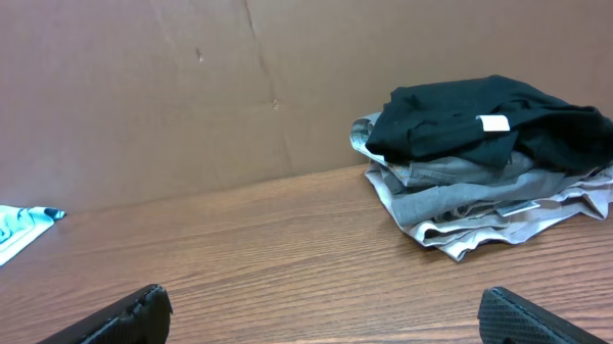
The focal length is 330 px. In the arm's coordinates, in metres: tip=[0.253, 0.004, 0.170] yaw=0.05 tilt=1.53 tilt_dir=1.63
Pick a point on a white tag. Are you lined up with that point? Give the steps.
White tag: at (496, 121)
Spot straight below the gripper: below the picture
Gap right in the picture ≈ 0.172 m
Gap up in the picture ≈ 0.278 m
Picture right, in the arm's axes = (cos(yaw), sin(yaw)) = (cos(0.05), sin(0.05)) = (0.999, 0.050)
Picture up, in the arm's axes = (-sin(yaw), cos(yaw)) = (-0.050, 0.999)
Move = gap right * picture right + gap up * picture up = 0.172 * (0.999, 0.050) + 0.278 * (-0.050, 0.999) = (0.158, 0.286) m
Target = tip + move = (0.253, 0.004) + (0.158, 0.286) = (0.411, 0.290) m
Length of the move = sqrt(0.158^2 + 0.286^2) = 0.327 m
Lined up (within 0.02 m)? 0.327 >= 0.02, so no
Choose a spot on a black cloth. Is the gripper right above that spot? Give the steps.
Black cloth: at (427, 129)
Spot straight below the gripper: below the picture
Gap right in the picture ≈ 0.103 m
Gap up in the picture ≈ 0.290 m
Picture right, in the arm's axes = (cos(yaw), sin(yaw)) = (cos(0.05), sin(0.05)) = (0.999, 0.050)
Picture up, in the arm's axes = (-sin(yaw), cos(yaw)) = (-0.050, 0.999)
Move = gap right * picture right + gap up * picture up = 0.103 * (0.999, 0.050) + 0.290 * (-0.050, 0.999) = (0.088, 0.295) m
Target = tip + move = (0.253, 0.004) + (0.088, 0.295) = (0.341, 0.299) m
Length of the move = sqrt(0.088^2 + 0.295^2) = 0.308 m
Lined up (within 0.02 m)? 0.308 >= 0.02, so no
